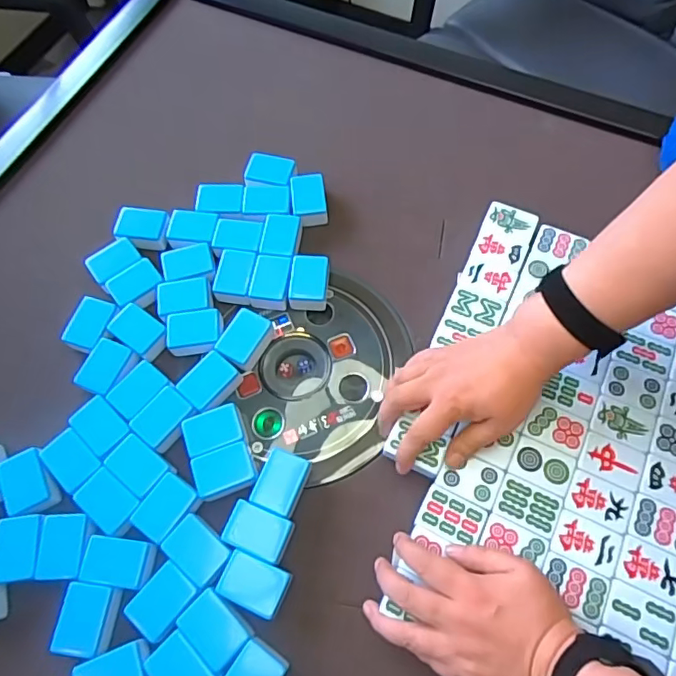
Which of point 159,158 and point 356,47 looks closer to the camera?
point 356,47

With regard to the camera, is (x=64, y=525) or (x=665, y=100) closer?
(x=64, y=525)

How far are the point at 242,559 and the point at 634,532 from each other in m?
0.325

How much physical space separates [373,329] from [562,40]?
904 millimetres

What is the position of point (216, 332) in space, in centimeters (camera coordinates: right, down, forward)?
(-12.1, -0.5, 53.1)

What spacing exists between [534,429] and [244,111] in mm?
651

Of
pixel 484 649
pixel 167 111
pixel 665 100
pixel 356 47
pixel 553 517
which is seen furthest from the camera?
pixel 665 100

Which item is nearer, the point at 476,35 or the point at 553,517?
the point at 553,517

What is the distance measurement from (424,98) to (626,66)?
0.520 metres

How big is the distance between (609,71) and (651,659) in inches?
41.30

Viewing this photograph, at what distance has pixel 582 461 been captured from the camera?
46.6 cm

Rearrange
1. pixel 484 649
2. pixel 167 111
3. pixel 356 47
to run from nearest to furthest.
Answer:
pixel 484 649, pixel 356 47, pixel 167 111

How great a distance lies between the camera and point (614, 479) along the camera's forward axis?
459mm

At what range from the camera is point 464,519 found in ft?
1.480

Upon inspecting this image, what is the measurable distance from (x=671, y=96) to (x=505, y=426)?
91.4 cm

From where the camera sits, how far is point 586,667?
0.341 metres

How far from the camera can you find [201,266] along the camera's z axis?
558 mm

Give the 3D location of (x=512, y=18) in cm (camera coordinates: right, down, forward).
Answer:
(36.0, -66.1, 110.8)

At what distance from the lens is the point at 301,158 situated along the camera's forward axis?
893mm

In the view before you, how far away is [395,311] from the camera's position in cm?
55.8

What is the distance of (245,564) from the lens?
1.459 ft

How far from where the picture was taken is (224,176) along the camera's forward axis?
0.897 m

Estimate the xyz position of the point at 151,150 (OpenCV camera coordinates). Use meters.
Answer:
(-0.292, -0.293, 0.835)
